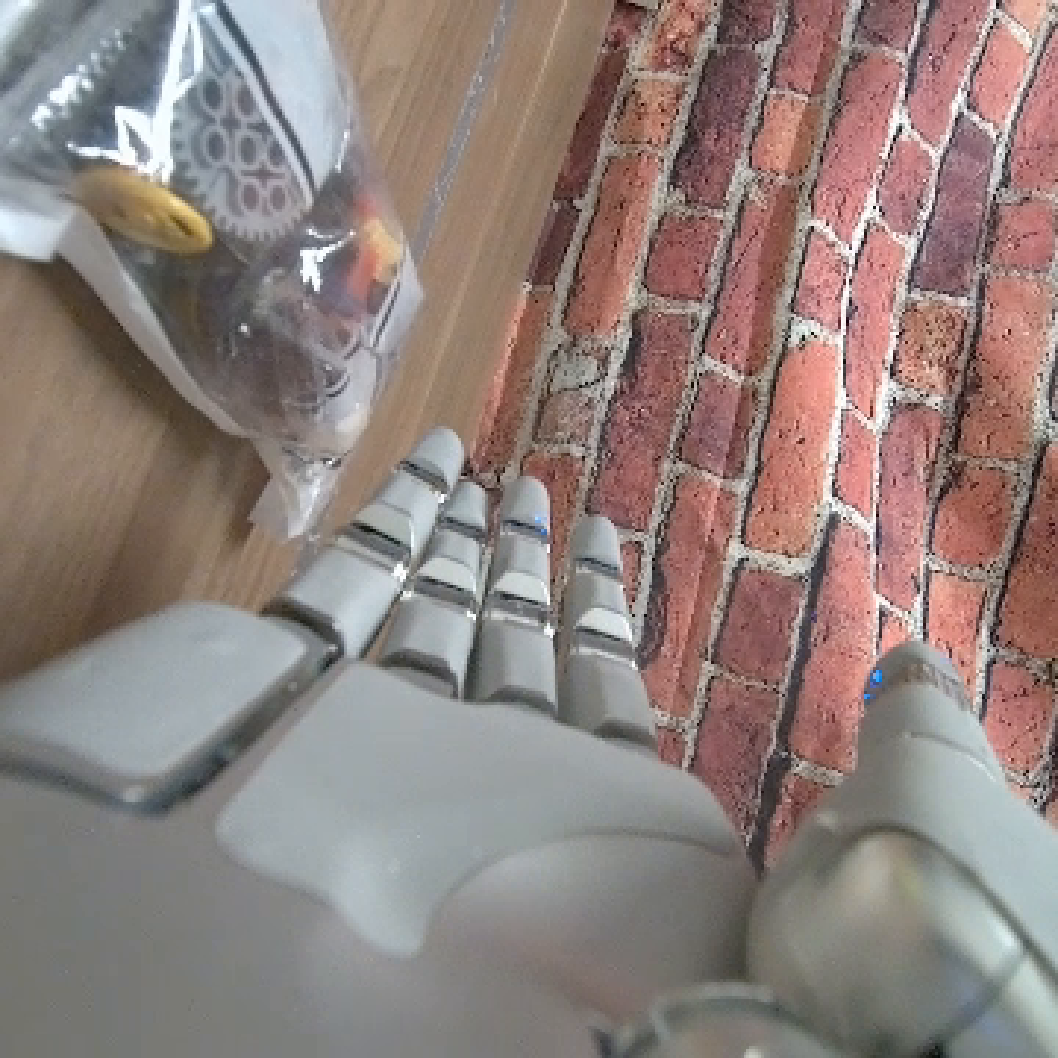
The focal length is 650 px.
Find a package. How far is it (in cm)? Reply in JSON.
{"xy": [124, 133], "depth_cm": 11.2}
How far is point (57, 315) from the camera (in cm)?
14.2
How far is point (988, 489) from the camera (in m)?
0.587
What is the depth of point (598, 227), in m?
0.620
